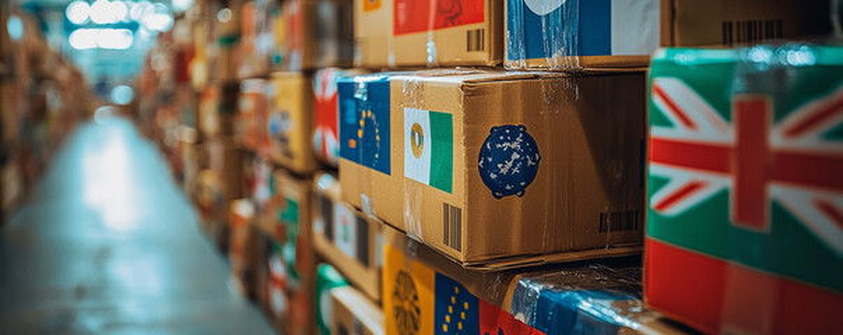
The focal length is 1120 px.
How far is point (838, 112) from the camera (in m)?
1.228
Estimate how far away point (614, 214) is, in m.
1.777
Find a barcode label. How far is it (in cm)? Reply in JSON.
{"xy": [751, 31], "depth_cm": 158.2}
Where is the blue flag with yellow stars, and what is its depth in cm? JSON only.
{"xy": [365, 120], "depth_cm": 206.7}
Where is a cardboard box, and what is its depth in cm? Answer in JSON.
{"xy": [499, 162], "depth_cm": 169.8}
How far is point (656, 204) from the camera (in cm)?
143.6
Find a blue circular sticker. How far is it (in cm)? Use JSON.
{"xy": [508, 161], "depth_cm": 169.9}
